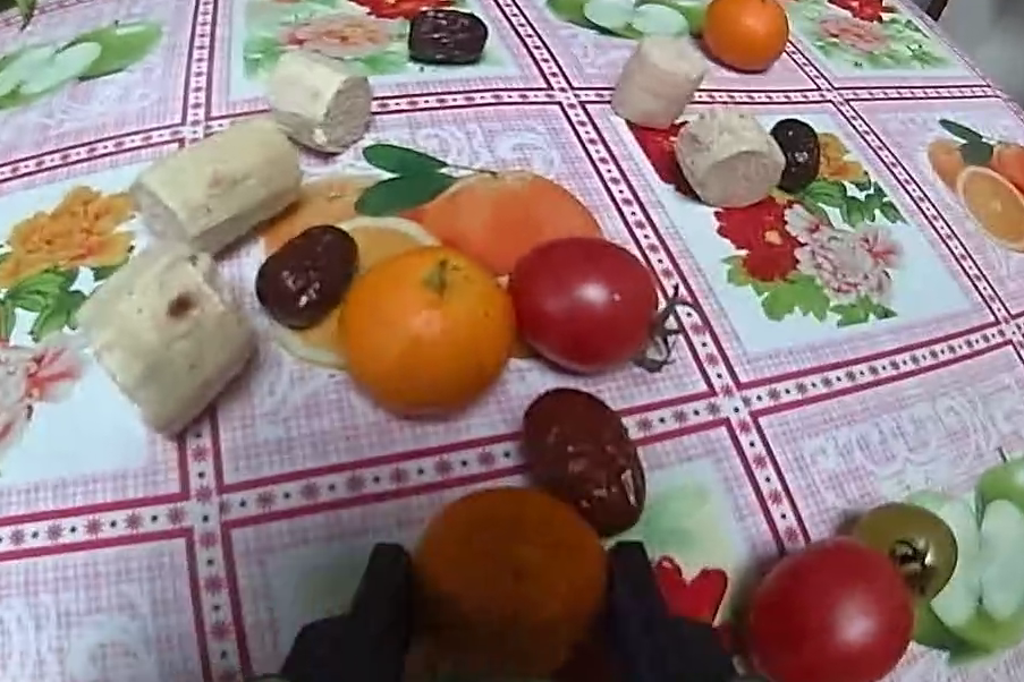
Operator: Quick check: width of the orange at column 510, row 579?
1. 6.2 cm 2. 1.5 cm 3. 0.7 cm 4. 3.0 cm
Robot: 4. 3.0 cm
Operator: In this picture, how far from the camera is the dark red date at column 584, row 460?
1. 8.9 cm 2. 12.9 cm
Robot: 2. 12.9 cm
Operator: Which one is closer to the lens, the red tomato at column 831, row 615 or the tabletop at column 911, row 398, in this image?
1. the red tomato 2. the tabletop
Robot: 1. the red tomato
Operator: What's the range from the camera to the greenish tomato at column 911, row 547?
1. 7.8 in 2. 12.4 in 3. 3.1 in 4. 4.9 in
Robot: 4. 4.9 in
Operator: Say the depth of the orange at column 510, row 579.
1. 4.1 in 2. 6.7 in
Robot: 1. 4.1 in
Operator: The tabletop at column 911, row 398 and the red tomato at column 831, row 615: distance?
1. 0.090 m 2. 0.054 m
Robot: 1. 0.090 m
